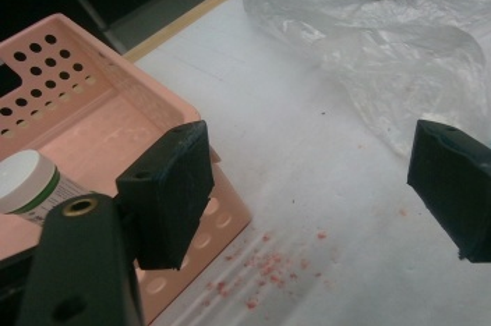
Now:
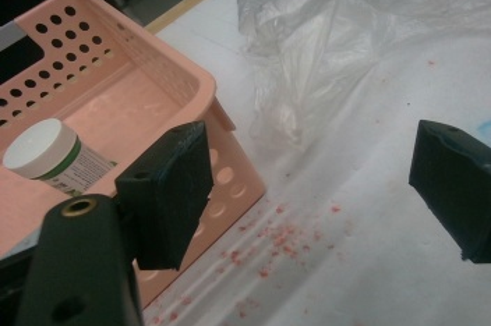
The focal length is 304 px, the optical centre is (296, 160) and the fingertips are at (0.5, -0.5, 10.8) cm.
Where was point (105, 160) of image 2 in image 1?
[85, 190]
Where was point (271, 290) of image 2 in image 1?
[258, 322]
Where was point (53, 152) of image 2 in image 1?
[30, 185]
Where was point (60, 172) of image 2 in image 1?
[37, 205]
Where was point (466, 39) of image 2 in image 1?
[441, 69]
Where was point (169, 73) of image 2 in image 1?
[152, 99]
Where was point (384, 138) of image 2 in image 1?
[367, 163]
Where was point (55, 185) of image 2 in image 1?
[30, 219]
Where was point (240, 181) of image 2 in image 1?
[226, 211]
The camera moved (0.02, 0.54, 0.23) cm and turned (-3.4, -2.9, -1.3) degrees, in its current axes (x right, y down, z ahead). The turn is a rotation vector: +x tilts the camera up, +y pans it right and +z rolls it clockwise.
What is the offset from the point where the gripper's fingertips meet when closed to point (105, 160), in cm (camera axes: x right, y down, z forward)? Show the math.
Match in image 1: (85, 190)
Lens distortion: small
Corrected for the turn = (85, 190) rotated by (3.4, 2.9, 1.3) degrees = (107, 167)
Disparity in y = 167 - 160 = 7 px, too small to triangulate
Estimated depth: about 21.7 cm
Right of the camera: about -13.8 cm
Down from the camera: about 0.0 cm
Offset = (right, down, depth) - fingertips = (-13.8, 0.0, 21.7) - (0.5, -0.5, 10.8) = (-14.3, 0.5, 10.9) cm
Is that point where the fingertips would close? no
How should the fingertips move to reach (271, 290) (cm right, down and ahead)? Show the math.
Match in image 1: (258, 322)
Lens distortion: small
Corrected for the turn = (258, 322) rotated by (3.4, 2.9, 1.3) degrees = (271, 298)
Disparity in y = 298 - 290 = 8 px, too small to triangulate
Estimated depth: about 15.0 cm
Right of the camera = (x - centre x) * depth / focal length = (271 - 296) * 15.0 / 304 = -1.2 cm
Down from the camera = (y - centre y) * depth / focal length = (290 - 160) * 15.0 / 304 = 6.4 cm
Offset = (right, down, depth) - fingertips = (-1.2, 6.4, 15.0) - (0.5, -0.5, 10.8) = (-1.7, 6.9, 4.2) cm
Is that point where the fingertips would close? no
